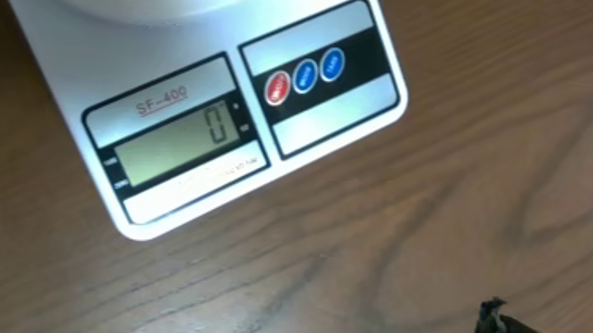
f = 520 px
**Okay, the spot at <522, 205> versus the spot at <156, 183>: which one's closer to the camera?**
The spot at <156, 183>.

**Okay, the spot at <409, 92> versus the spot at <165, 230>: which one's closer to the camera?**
The spot at <165, 230>.

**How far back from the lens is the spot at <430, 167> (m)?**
0.279 m.

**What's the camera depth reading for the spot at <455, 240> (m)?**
0.285 m.

